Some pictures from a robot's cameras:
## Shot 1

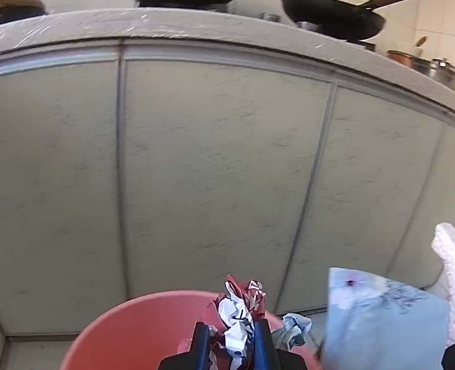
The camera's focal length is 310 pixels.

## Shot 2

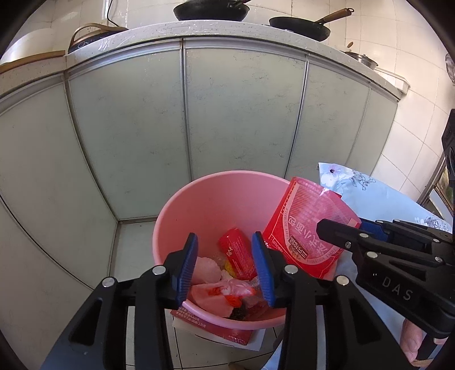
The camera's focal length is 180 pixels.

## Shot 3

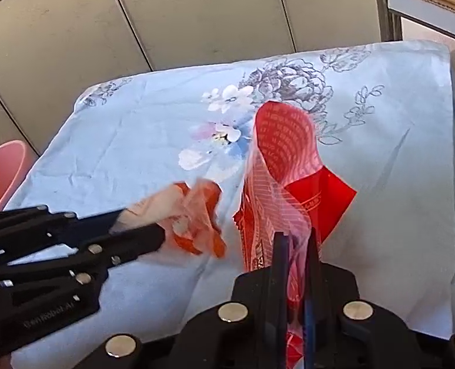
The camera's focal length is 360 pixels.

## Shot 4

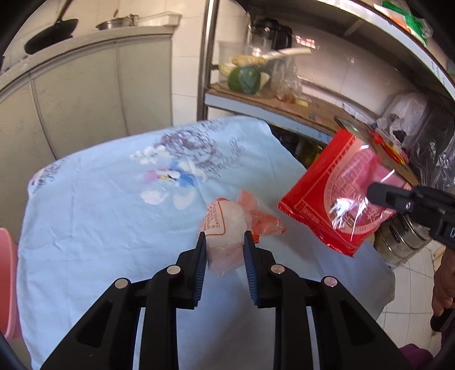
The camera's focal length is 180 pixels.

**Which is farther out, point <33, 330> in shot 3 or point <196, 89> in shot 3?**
Point <196, 89> in shot 3

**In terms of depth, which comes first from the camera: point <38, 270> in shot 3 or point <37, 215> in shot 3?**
Point <38, 270> in shot 3

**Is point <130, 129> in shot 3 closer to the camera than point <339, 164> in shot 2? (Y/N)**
Y

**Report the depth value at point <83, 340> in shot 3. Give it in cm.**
About 26.0 cm

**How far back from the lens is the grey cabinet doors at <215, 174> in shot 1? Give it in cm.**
About 59.7 cm

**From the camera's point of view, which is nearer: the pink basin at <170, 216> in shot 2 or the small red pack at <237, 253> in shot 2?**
The pink basin

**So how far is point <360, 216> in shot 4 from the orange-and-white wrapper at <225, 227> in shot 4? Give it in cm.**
About 11.5 cm

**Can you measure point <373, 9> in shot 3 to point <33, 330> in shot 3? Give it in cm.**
About 117.8 cm

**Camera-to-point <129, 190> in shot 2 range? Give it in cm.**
About 61.4 cm

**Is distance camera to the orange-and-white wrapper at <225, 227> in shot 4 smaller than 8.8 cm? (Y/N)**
N

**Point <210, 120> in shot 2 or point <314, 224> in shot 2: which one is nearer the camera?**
Point <314, 224> in shot 2

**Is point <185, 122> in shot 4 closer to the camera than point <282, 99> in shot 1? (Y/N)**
N

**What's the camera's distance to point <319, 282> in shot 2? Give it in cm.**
About 7.0 cm

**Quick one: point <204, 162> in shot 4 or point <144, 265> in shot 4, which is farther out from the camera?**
Point <204, 162> in shot 4

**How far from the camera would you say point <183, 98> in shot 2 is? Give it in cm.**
About 44.7 cm

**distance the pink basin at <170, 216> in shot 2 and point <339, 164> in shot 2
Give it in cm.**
About 88.0 cm

